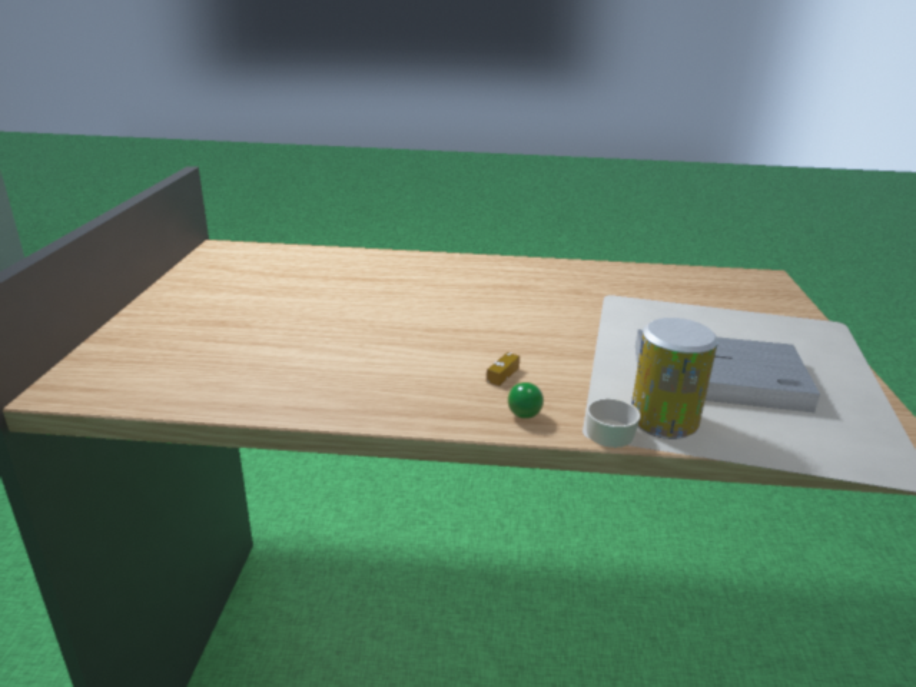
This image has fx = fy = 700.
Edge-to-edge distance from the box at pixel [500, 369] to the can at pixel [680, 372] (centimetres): 14.7cm
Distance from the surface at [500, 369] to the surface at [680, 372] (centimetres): 21.2cm
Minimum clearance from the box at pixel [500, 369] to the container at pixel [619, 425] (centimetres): 11.8cm
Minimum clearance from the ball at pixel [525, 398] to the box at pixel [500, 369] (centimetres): 4.5cm
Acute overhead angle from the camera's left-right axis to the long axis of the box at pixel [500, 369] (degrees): 59°
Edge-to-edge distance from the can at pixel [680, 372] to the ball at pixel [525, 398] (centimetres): 9.5cm
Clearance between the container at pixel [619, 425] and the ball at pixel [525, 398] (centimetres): 4.7cm
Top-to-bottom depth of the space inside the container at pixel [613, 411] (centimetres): 2.5cm
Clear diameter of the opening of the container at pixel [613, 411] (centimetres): 5.1cm
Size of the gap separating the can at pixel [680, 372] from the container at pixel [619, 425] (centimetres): 0.5cm
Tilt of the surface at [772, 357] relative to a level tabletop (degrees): 0°
